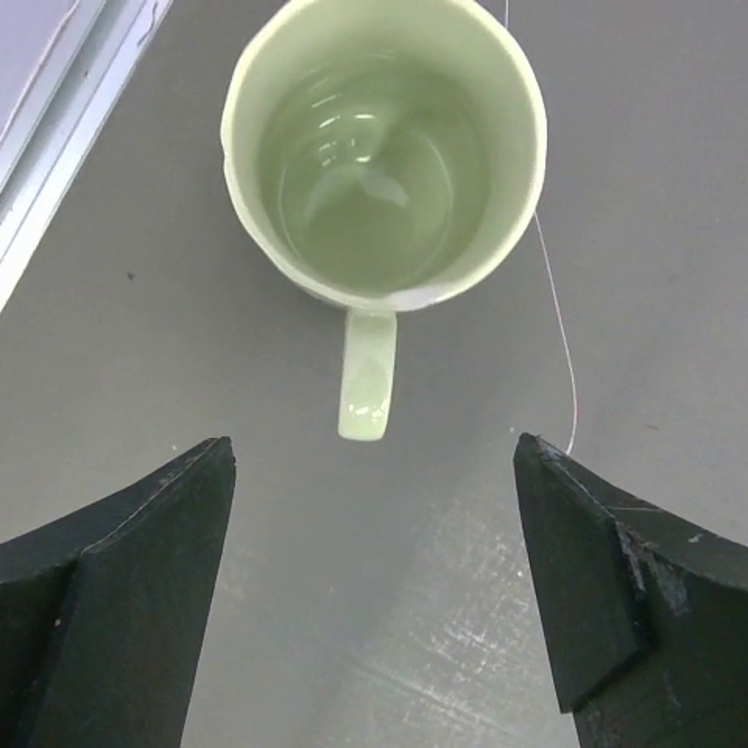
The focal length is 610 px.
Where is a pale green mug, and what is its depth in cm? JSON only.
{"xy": [385, 120], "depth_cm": 24.6}
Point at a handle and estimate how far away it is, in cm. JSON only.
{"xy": [371, 334], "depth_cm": 17.5}
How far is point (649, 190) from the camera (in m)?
0.255
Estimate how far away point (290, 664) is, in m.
0.261
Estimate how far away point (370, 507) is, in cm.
25.8
